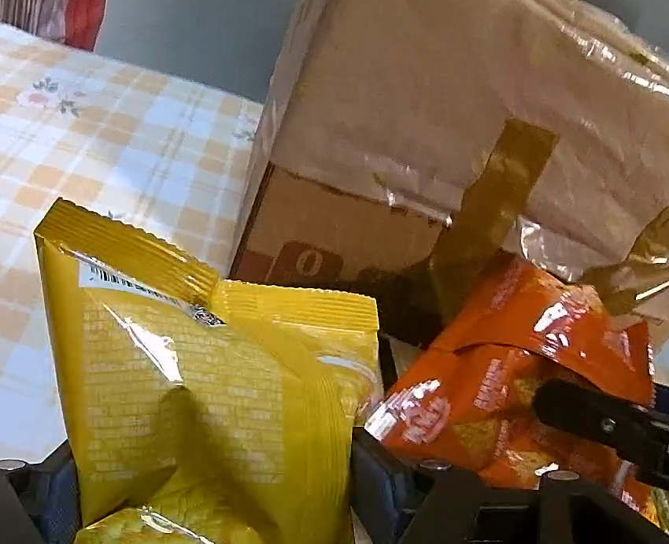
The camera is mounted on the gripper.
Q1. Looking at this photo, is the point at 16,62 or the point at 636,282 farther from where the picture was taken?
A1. the point at 16,62

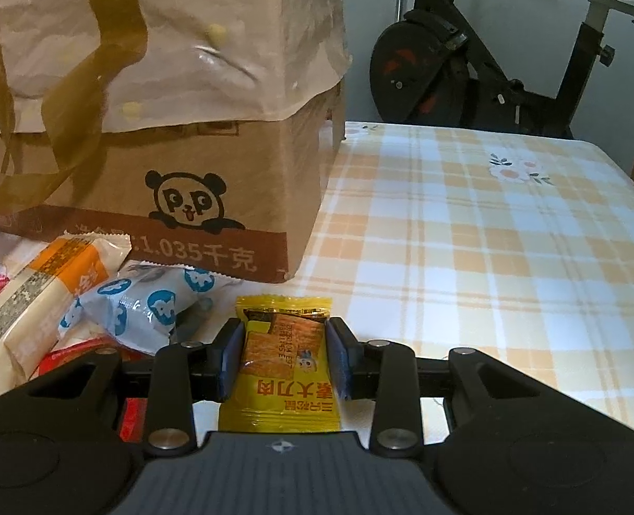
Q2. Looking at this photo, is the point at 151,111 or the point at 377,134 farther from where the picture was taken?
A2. the point at 377,134

